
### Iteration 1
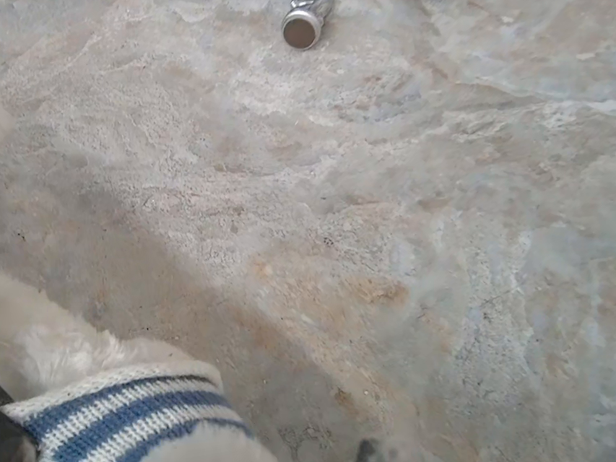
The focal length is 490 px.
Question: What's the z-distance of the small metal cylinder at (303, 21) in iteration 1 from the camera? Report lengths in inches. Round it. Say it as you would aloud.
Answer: Fourteen inches.


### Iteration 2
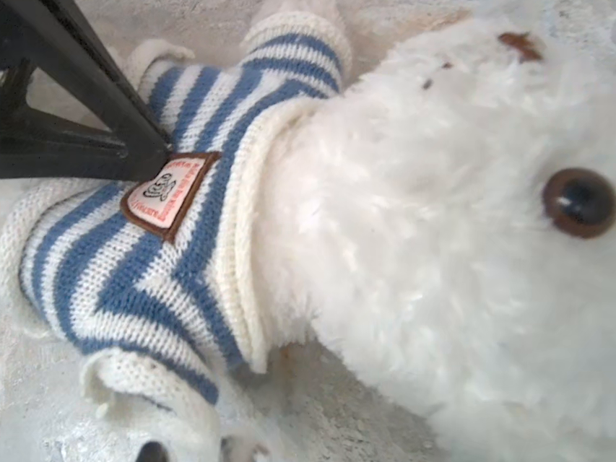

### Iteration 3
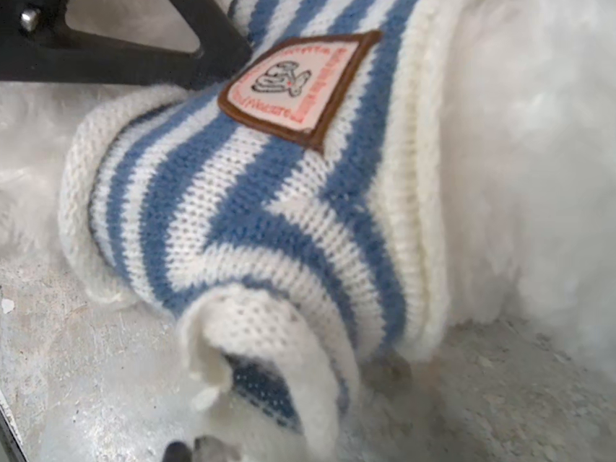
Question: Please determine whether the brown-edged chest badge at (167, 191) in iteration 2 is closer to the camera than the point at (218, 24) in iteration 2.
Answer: Yes.

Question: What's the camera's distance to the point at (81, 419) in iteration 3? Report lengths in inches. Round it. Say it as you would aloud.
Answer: Seven inches.


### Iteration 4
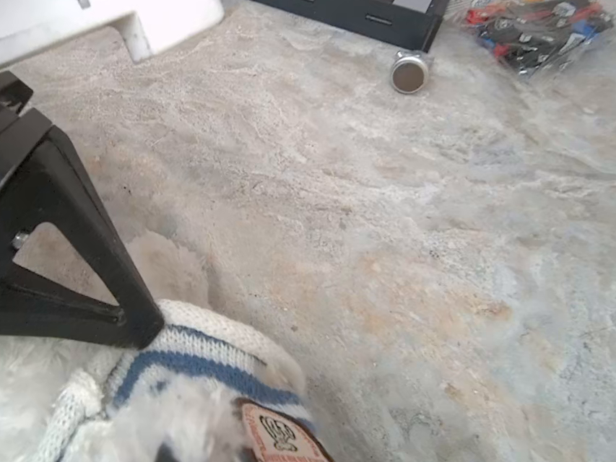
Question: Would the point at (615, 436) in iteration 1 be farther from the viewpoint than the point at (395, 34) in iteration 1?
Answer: No.

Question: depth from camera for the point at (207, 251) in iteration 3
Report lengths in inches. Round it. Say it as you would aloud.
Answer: Four inches.

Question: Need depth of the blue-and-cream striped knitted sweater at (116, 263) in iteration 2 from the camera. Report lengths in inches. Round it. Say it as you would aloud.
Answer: Six inches.

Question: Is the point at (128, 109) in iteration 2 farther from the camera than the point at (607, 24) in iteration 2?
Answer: No.

